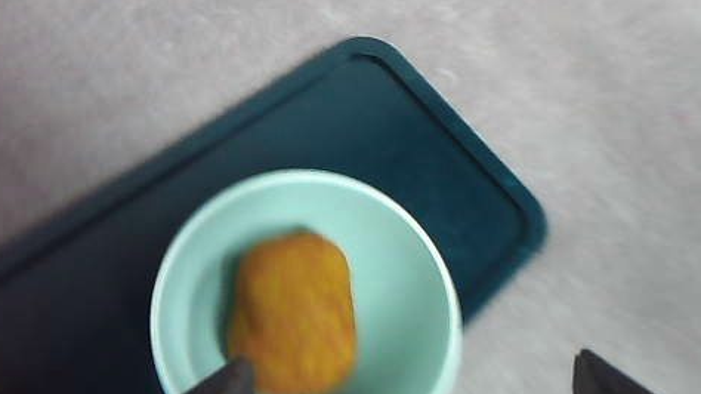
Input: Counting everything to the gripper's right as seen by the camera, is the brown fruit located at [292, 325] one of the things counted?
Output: no
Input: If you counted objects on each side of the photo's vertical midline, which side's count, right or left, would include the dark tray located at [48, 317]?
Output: left
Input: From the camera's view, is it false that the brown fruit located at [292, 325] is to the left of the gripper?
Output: no
